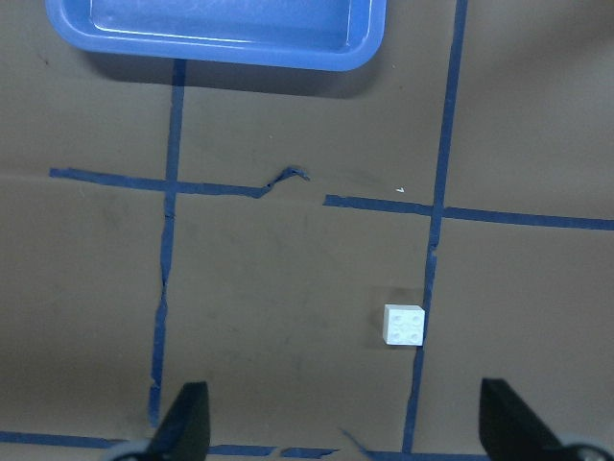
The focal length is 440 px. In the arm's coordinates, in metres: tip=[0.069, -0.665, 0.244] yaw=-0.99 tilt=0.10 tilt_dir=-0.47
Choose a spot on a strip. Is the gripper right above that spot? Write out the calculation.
Strip: pixel (414, 408)
Where the gripper would land: (301, 283)
Gap right in the image: about 0.105 m
Gap up in the image: about -0.123 m
Image right, in the arm's axes = (cos(yaw), sin(yaw)) = (cos(-0.99), sin(-0.99)) = (0.549, -0.836)
Image up, in the arm's axes = (-sin(yaw), cos(yaw)) = (0.836, 0.549)
Move = gap right * image right + gap up * image up = 0.105 * (0.549, -0.836) + (-0.123) * (0.836, 0.549) = (-0.045, -0.155) m
New position = tip + move = (0.069, -0.665) + (-0.045, -0.155) = (0.024, -0.820) m
Distance to move = sqrt((-0.045)^2 + (-0.155)^2) = 0.161 m
Lined up (within 0.02 m)? 0.161 >= 0.02, so no
